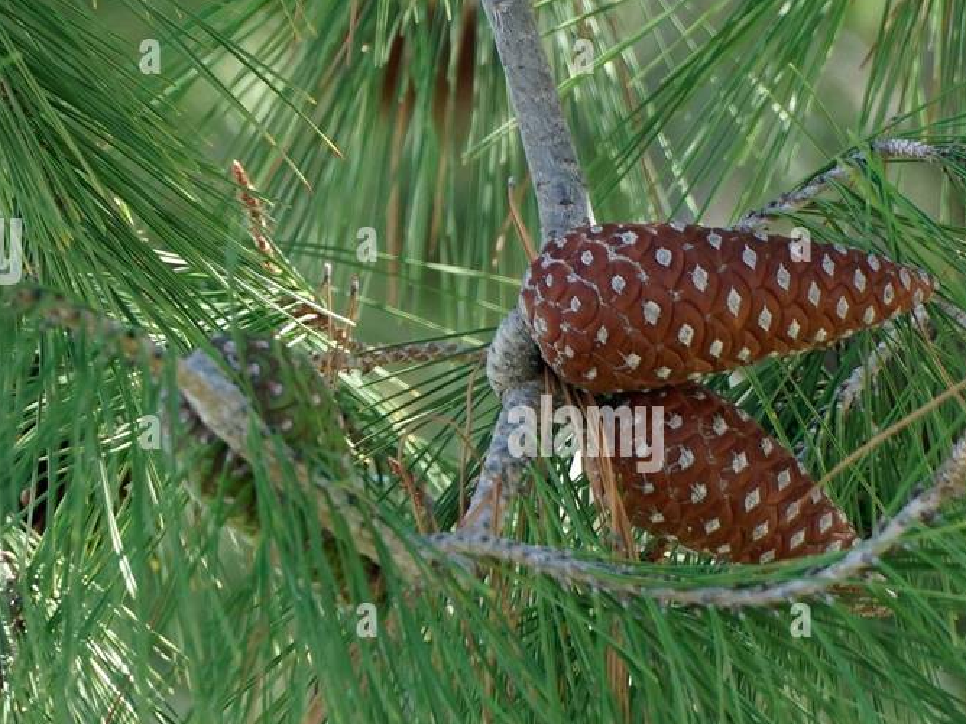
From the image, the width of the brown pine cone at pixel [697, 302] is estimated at 1.4 inches.
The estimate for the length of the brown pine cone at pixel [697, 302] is 3.9 inches.
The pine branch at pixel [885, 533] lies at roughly 21.7 inches from the camera.
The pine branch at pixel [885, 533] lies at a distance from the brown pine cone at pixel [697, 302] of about 4.1 inches.
